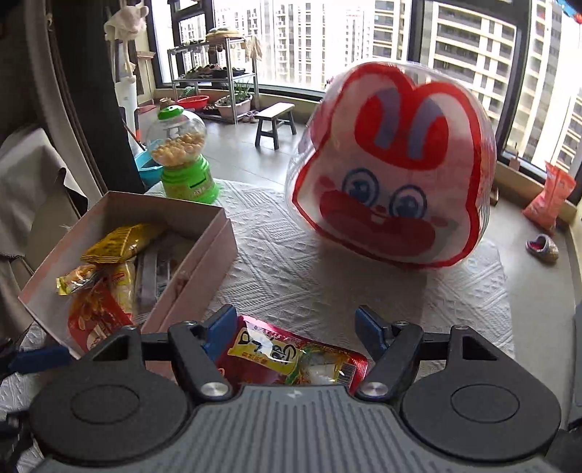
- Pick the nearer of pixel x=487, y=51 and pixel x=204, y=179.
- Pixel x=204, y=179.
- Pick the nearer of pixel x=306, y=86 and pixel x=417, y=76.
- Pixel x=417, y=76.
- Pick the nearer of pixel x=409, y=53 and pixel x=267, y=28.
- Pixel x=409, y=53.
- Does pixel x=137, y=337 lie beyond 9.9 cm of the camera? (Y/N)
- N.
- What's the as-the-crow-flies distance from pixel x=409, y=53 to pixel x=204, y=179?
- About 168.9 cm.
